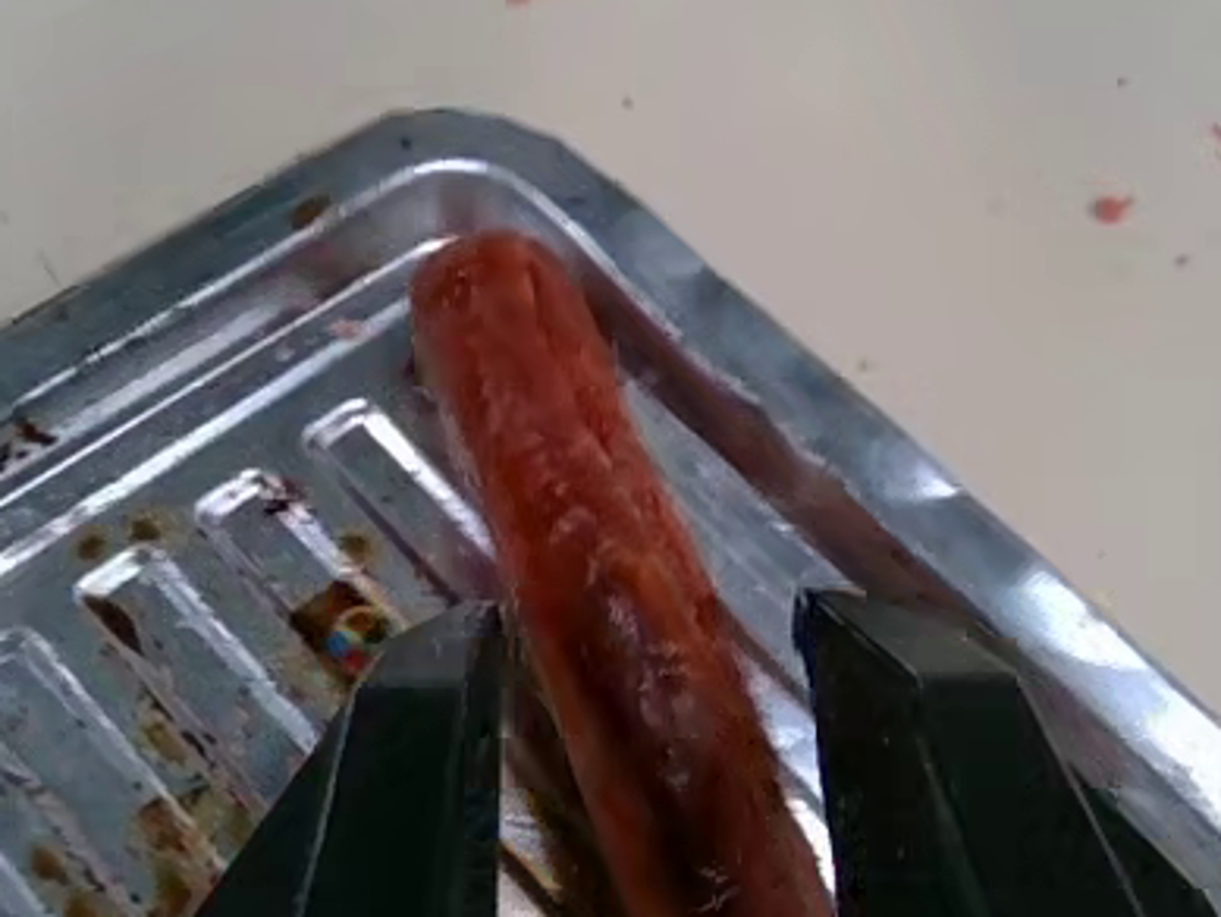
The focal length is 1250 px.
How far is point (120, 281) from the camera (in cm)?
11.9
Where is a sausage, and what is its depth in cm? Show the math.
Pixel: (626, 629)
Edges: (579, 782), (761, 723)
Apparent size = √((761 − 579)² + (782 − 723)²) = 191 px
True size ≈ 1.6 cm
Distance from the camera = focal length × true size / apparent size = 1250 × 1.6 / 191 = 10.5 cm
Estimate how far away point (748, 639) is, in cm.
11.5
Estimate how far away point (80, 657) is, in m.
0.104
